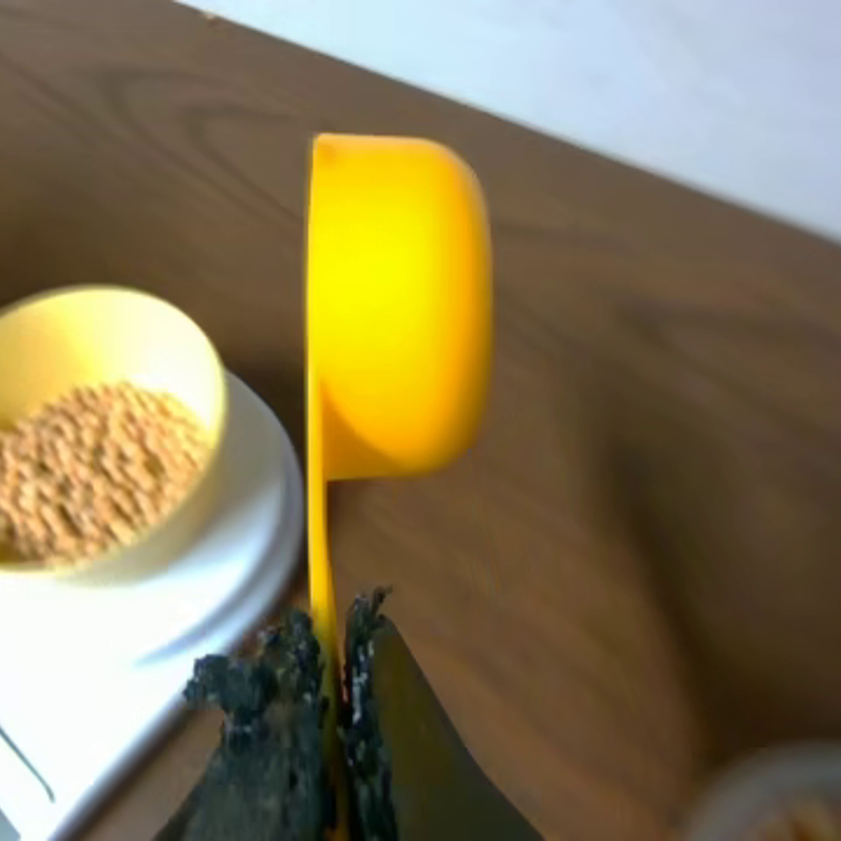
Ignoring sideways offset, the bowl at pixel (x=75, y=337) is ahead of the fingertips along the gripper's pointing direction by 0.22m.
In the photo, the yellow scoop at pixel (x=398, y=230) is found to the right of the gripper.
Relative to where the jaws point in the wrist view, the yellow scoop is 0.05m up.
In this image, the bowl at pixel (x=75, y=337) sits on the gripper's left.
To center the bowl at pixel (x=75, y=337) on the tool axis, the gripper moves 0.10m left and 0.03m down.
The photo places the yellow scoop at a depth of 0.12m.
